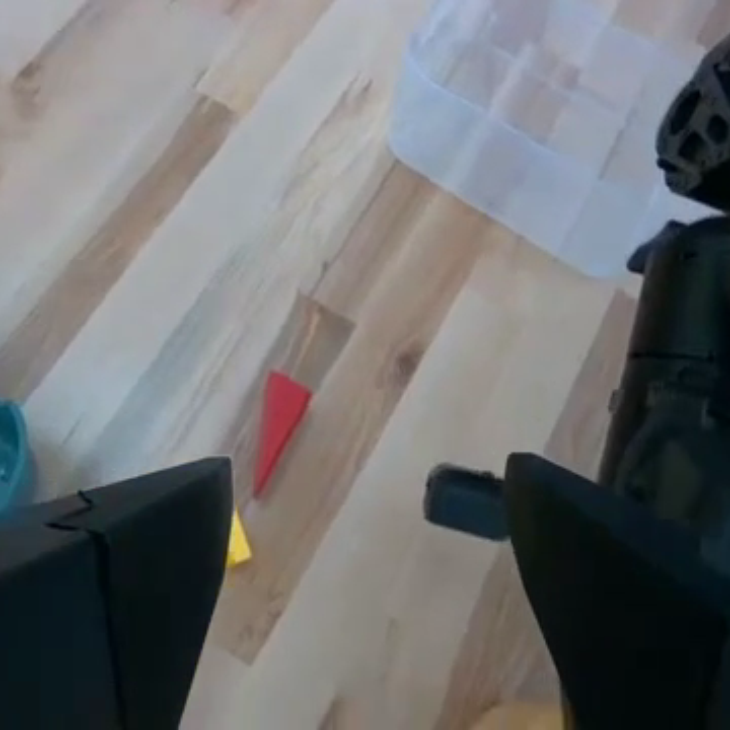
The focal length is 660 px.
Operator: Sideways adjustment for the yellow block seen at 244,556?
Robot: Left 4.1 cm.
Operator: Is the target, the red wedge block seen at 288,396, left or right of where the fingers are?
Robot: Left.
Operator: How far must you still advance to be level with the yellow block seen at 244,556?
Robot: 17.4 cm.
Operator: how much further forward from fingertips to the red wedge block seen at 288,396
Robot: 24.3 cm.
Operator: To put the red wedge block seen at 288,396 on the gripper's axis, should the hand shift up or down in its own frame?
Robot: Down.
